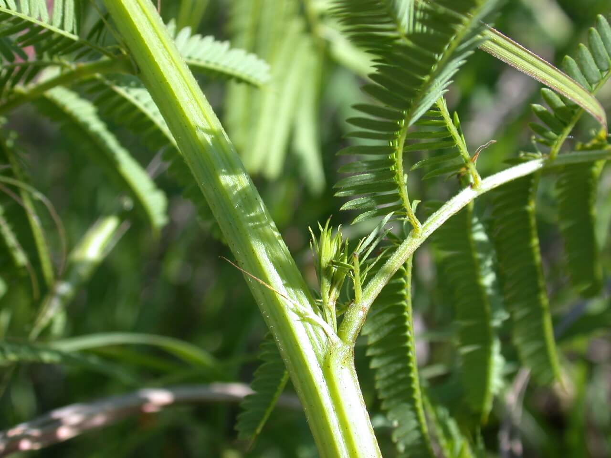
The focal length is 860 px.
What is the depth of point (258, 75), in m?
0.184
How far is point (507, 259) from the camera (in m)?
0.190
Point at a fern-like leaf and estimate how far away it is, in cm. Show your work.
Location: (470, 305)
Endpoints: (458, 213), (485, 421)
Size in the image = sqrt((485 - 458)^2 + (421 - 213)^2) = 210 px
Physical size ≈ 4.7 cm
Depth = focal length * physical size / size in the image = 860 * 4.7 / 210 = 19.2 cm
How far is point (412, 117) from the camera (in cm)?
14.5
